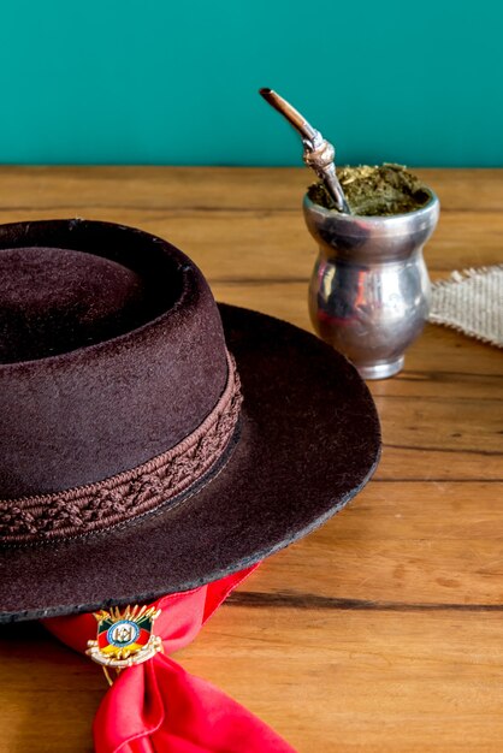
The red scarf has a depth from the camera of 84.4 centimeters.
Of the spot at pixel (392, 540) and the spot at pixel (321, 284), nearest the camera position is the spot at pixel (392, 540).
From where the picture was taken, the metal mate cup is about 108.2 centimeters away.
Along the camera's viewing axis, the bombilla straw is 102.5 centimeters out.
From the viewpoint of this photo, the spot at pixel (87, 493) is 87.7 centimeters away.
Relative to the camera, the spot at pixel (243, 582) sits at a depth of 91.8 centimeters.
